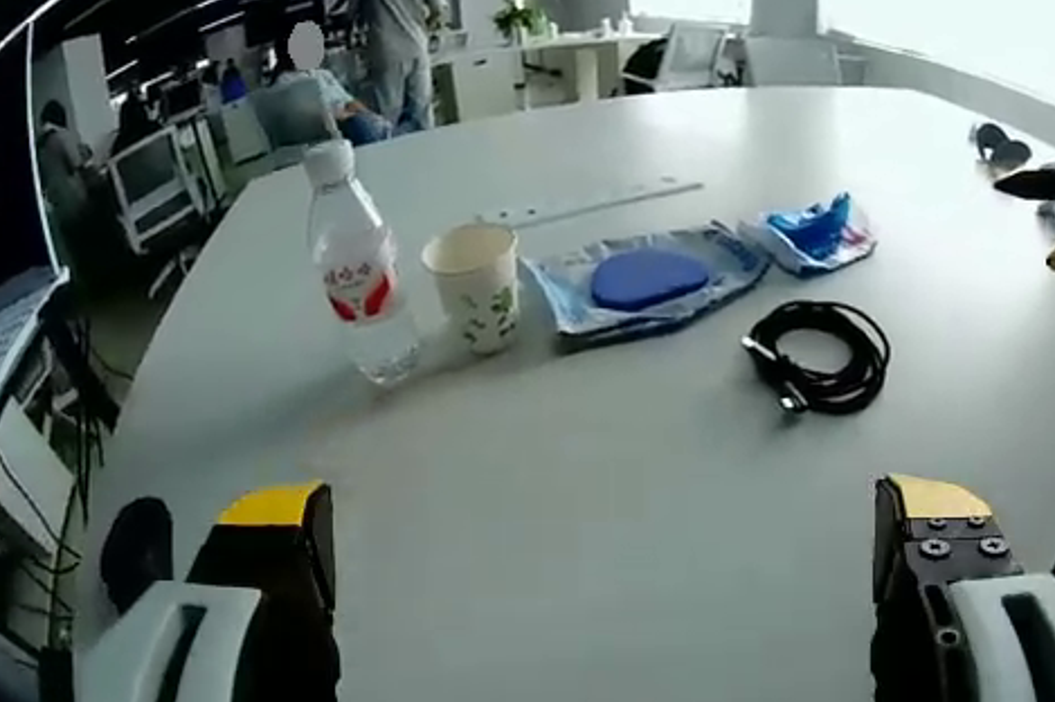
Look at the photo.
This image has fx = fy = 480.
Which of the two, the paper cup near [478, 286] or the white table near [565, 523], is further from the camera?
The paper cup
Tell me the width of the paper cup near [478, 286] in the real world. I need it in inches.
2.2 in
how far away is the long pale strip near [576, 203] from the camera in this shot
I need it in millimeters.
580 mm
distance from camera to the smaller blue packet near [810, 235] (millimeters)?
451 mm
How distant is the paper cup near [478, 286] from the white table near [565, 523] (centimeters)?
16.1 cm
